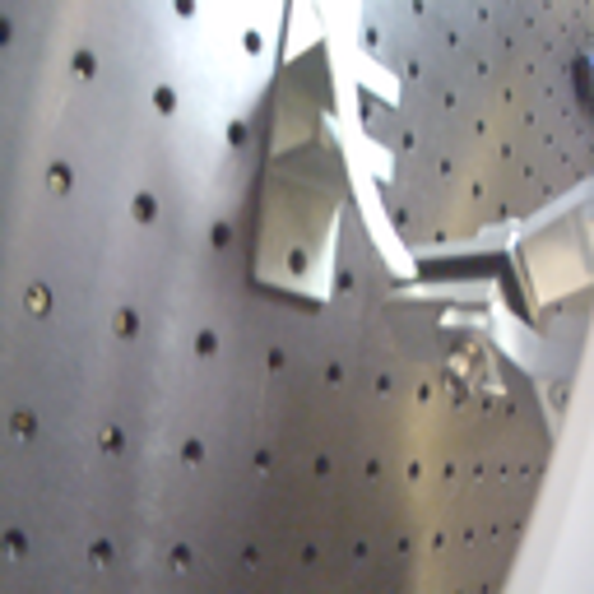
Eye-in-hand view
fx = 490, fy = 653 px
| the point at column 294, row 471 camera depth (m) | 0.161 |
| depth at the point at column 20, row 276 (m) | 0.110 |
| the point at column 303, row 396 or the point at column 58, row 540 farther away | point at column 303, row 396 |
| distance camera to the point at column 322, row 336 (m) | 0.167 |
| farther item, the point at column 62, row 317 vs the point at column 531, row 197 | point at column 531, row 197 |
